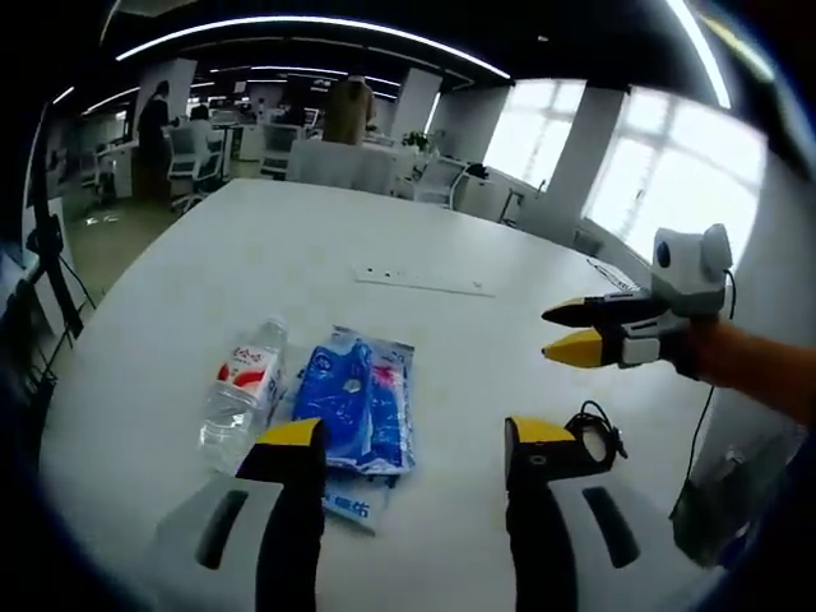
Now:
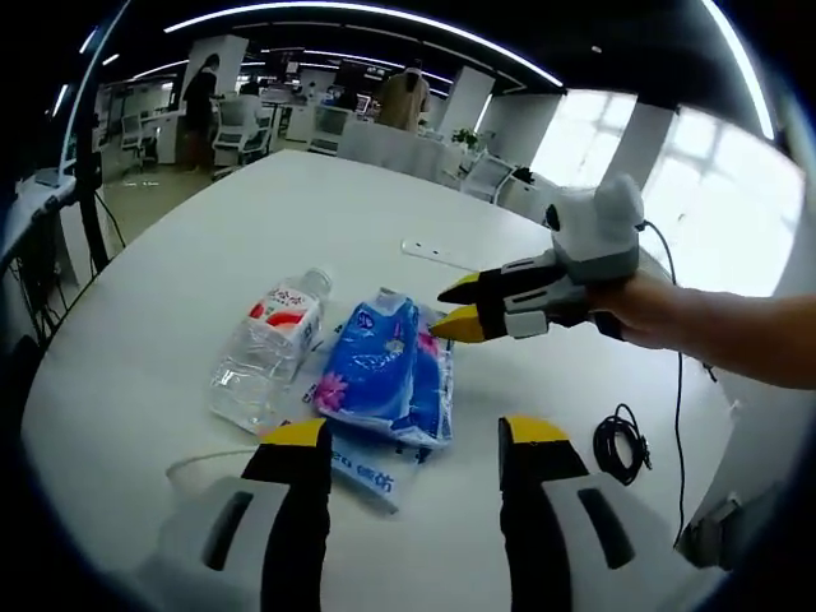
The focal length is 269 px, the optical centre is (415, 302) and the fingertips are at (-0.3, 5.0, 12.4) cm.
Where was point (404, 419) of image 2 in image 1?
[368, 454]
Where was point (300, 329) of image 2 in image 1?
[264, 385]
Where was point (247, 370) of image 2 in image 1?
[226, 430]
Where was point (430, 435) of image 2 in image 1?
[394, 464]
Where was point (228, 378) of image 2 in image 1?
[209, 438]
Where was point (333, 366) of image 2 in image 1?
[299, 412]
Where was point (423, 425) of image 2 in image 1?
[387, 455]
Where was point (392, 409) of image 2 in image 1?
[354, 448]
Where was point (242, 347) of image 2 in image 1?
[217, 410]
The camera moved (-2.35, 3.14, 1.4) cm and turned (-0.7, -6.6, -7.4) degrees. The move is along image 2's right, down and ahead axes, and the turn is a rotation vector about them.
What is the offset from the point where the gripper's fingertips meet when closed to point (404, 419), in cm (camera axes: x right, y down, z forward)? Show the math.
In image 1: (368, 454)
Lens distortion: too large to triangulate
Depth ≈ 17.6 cm
Right of the camera ≈ -0.8 cm
Down from the camera ≈ 8.2 cm
From the fingertips = (right, down, depth) − fingertips = (-0.8, 8.2, 17.6) − (-0.3, 5.0, 12.4) = (-0.5, 3.2, 5.2) cm
If I closed now, would that point be between the fingertips? no
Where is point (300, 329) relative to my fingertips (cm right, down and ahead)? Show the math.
In image 1: (264, 385)
Lens distortion: too large to triangulate
Depth ≈ 19.4 cm
Right of the camera ≈ -8.9 cm
Down from the camera ≈ 2.1 cm
From the fingertips = (right, down, depth) − fingertips = (-8.9, 2.1, 19.4) − (-0.3, 5.0, 12.4) = (-8.6, -2.9, 7.0) cm
If I closed now, would that point be between the fingertips? no
